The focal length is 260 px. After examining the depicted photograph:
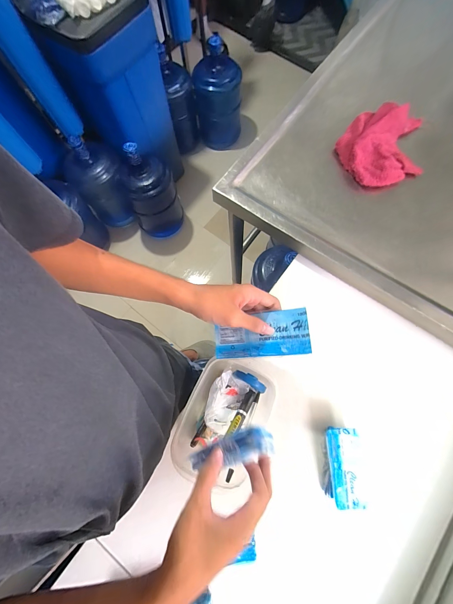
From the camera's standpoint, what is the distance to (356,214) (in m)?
0.487

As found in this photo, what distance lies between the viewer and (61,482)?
8.47 inches

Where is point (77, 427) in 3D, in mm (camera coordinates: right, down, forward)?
(-125, 105, 217)

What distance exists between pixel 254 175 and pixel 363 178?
20.7 cm

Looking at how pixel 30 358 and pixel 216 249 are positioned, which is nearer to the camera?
pixel 30 358

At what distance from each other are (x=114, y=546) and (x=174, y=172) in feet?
4.430

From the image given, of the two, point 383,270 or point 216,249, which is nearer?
point 383,270

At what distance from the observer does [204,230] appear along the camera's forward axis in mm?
1433

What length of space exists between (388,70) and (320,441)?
31.76 inches

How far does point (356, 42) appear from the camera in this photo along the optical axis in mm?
583

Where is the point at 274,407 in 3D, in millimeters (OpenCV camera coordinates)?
(81, 176, 435)

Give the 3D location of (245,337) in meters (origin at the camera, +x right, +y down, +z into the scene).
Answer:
(0.028, 0.051, 0.367)

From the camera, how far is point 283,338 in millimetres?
348

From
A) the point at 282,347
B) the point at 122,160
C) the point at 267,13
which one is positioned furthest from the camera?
the point at 267,13

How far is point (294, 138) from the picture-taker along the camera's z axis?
55.2 centimetres

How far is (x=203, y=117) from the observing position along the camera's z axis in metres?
1.374

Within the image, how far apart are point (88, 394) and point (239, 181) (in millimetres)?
457

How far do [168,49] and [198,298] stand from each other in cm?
208.2

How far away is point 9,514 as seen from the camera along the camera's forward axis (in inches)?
6.54

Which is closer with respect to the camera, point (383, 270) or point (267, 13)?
point (383, 270)

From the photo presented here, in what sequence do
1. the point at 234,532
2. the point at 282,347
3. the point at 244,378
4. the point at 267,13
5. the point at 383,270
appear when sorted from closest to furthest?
1. the point at 234,532
2. the point at 282,347
3. the point at 244,378
4. the point at 383,270
5. the point at 267,13

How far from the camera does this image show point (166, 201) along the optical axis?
1169 mm

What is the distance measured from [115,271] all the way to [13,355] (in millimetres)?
184
